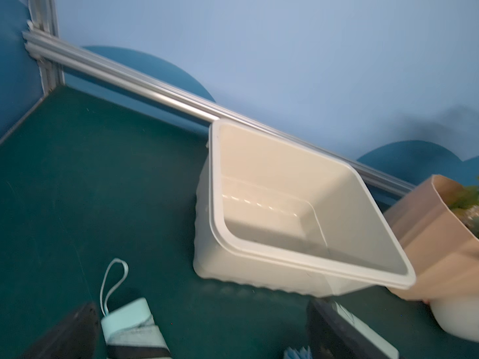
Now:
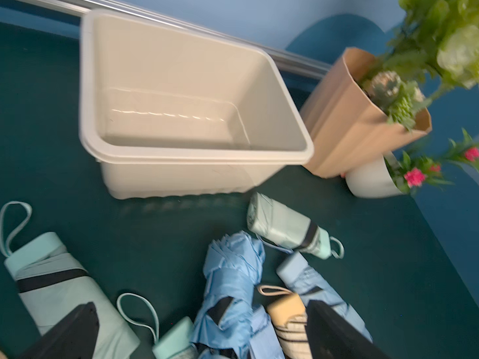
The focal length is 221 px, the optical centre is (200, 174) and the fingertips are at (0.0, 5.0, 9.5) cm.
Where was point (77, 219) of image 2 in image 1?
[162, 288]
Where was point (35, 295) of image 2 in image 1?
out of view
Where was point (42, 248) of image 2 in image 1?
[136, 315]
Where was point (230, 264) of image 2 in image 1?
out of view
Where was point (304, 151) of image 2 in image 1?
[405, 276]
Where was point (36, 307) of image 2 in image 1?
out of view
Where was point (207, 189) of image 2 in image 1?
[285, 286]
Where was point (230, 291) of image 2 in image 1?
out of view
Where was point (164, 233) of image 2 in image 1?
[238, 325]
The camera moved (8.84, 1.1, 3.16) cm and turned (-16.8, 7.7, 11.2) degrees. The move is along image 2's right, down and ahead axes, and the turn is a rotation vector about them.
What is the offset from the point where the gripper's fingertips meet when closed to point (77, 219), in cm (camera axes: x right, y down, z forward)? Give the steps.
Match in image 1: (162, 288)
Lens distortion: small
Corrected for the turn = (162, 288) rotated by (16.8, -7.7, -11.2) degrees = (151, 224)
Parallax in x = 151 - 77 = 74 px
Pixels from centre = 151 - 200 = -49 px
Depth = (focal length * move right - pixels from centre * move ahead) / parallax = (221 * 8.84 - (-49) * 3.16) / 74 = (1953.64 - (-154.84)) / 74 = 2108.48 / 74 = 28.5 cm
Right of the camera: about -16.0 cm
Down from the camera: about 5.3 cm
From the fingertips = (right, down, depth) - fingertips = (-16.0, 5.3, 28.5) - (0.0, 5.0, 9.5) = (-16.0, 0.3, 19.0) cm
Is that point where the fingertips would close? no
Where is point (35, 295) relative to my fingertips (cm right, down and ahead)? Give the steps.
Match in image 1: out of view, so can't triangulate
Depth by eye: about 21.9 cm
Right of the camera: about -16.5 cm
Down from the camera: about 11.2 cm
From the fingertips = (right, down, depth) - fingertips = (-16.5, 11.2, 21.9) - (0.0, 5.0, 9.5) = (-16.5, 6.2, 12.4) cm
Is that point where the fingertips would close? no
